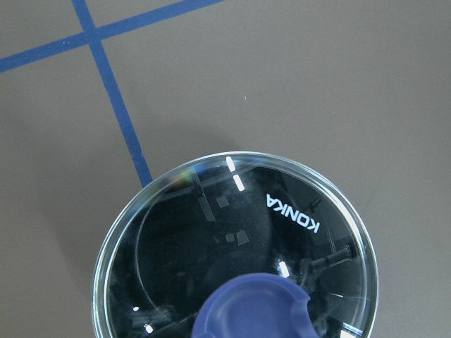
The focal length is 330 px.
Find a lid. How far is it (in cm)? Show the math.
Location: (201, 253)
Edge pixels: (103, 245), (371, 245)
Apparent size = 371 − 103 = 268 px
True size ≈ 17.1 cm
Distance from the camera = focal length × true size / apparent size = 330 × 17.1 / 268 = 21.1 cm
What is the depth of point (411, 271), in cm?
30.4
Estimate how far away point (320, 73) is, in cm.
28.6
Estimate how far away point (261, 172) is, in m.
0.22
